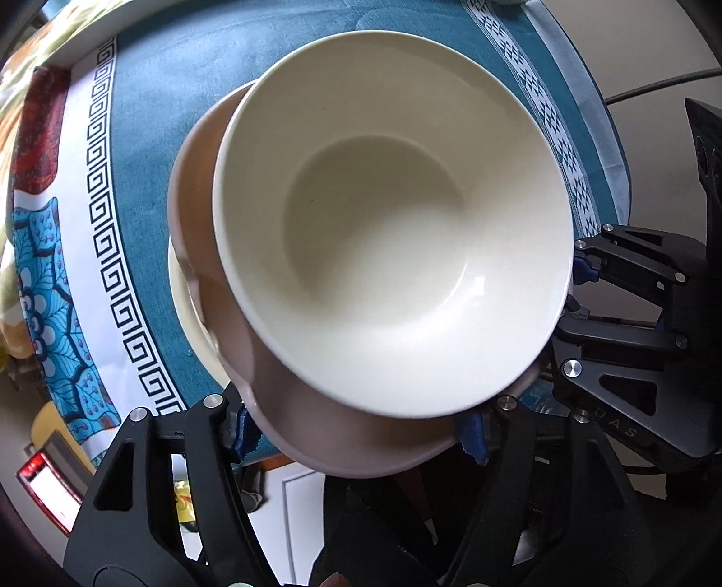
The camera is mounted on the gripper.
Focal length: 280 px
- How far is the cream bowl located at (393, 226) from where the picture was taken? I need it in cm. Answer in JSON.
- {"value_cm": 11.8}
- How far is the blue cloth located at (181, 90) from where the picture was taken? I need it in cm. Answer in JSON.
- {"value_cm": 13.5}
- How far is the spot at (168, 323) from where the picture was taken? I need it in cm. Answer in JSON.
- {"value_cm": 13.8}
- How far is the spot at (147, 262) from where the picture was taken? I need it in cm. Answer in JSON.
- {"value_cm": 13.4}
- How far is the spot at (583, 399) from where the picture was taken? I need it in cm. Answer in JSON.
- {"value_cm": 6.9}
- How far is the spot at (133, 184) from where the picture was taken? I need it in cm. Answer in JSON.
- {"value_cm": 12.8}
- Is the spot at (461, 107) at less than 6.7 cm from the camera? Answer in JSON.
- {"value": false}
